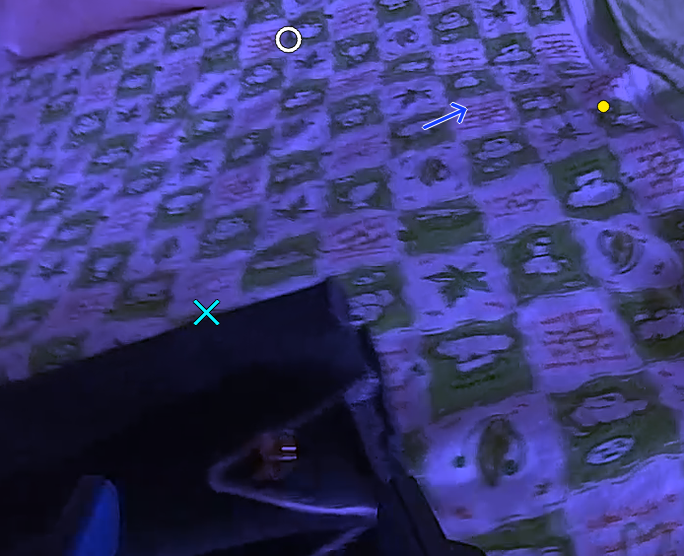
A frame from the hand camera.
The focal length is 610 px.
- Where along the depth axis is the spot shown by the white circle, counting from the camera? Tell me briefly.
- It's 19.8 inches away.
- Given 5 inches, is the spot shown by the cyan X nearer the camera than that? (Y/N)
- N
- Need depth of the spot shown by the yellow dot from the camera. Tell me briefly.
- Close to 13.0 inches.
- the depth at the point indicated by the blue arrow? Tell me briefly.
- The depth is 14.7 inches.
